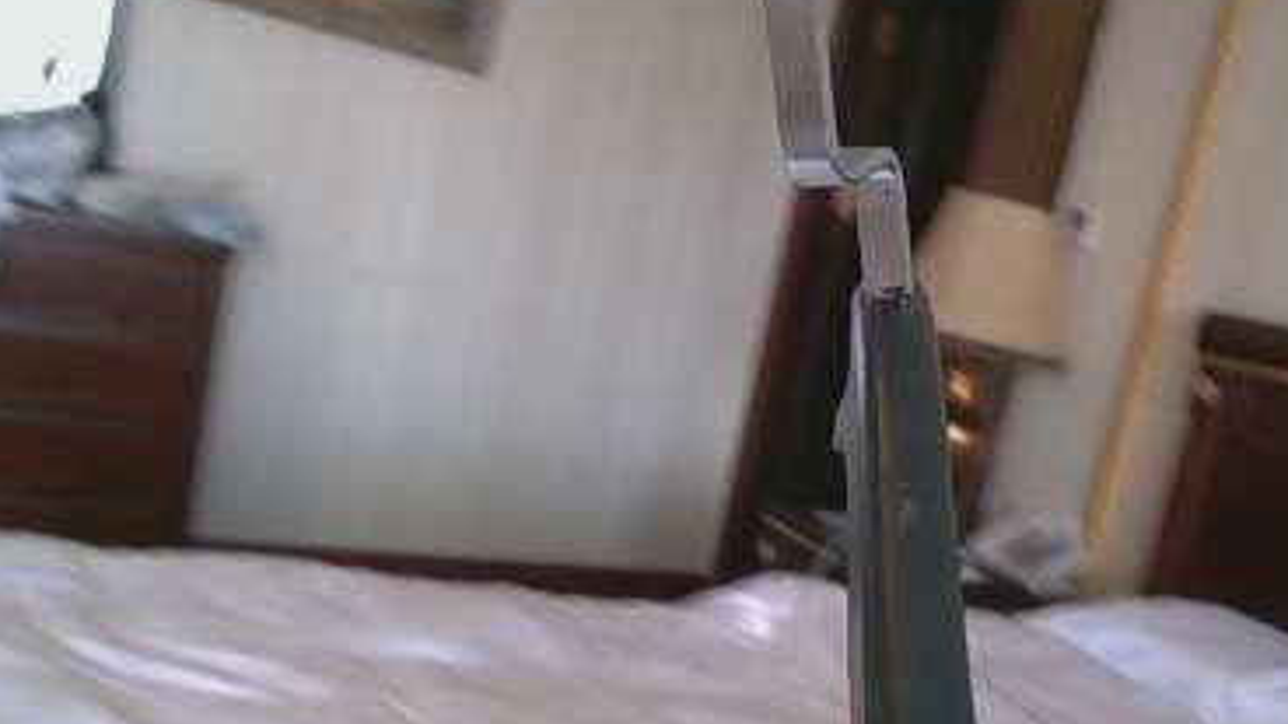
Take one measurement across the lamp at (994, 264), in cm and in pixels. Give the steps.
Actual size ≈ 33.1 cm
Edges: (994, 197), (994, 351)
Size in pixels = 351 - 197 = 154 px
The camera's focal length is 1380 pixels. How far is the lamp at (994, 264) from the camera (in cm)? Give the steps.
Depth = focal length · actual size / size in pixels = 1380 · 33.1 / 154 = 296.6 cm
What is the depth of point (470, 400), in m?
3.818
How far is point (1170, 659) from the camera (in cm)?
217.3
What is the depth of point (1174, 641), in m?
2.217
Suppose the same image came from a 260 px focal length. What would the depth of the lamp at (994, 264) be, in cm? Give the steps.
Depth = focal length · actual size / size in pixels = 260 · 33.1 / 154 = 55.9 cm
